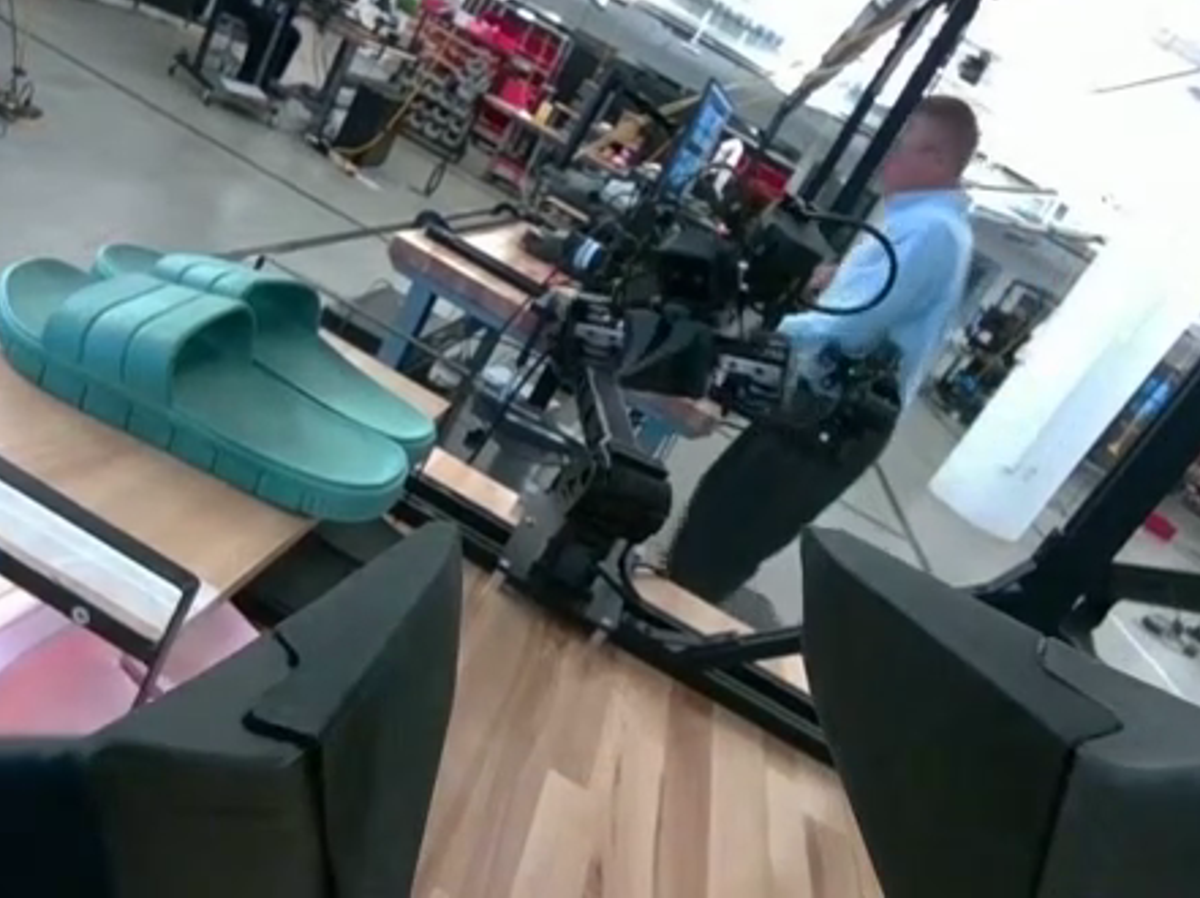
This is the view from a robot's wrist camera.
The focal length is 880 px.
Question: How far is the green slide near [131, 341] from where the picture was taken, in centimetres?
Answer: 46.5cm

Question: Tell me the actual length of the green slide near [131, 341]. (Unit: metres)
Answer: 0.250m

